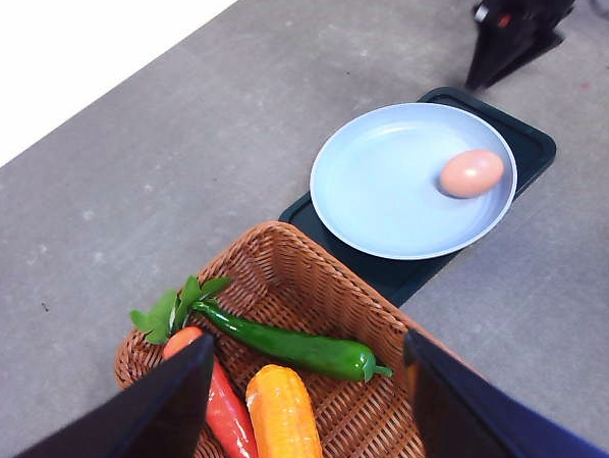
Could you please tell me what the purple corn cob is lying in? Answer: The corn cob is actually yellow-orange, and it is lying in the basket.
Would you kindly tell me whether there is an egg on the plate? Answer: Yes, there is.
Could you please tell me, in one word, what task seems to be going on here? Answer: Sorting
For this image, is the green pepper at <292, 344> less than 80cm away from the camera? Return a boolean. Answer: True
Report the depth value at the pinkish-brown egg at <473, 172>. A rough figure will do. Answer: ~45cm.
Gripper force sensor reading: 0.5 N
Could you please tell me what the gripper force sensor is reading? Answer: It reads 0.5 N.
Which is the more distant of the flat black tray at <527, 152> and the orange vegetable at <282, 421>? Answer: The flat black tray.
